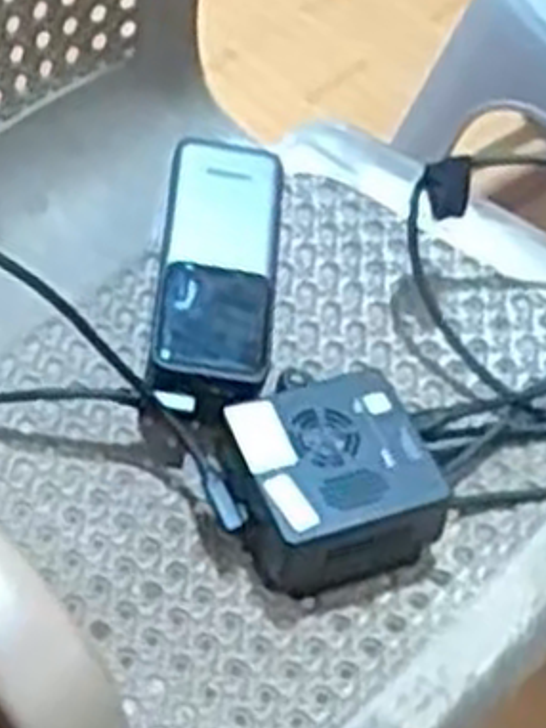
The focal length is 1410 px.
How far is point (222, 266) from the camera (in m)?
0.64
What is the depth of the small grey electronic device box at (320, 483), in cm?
60.6
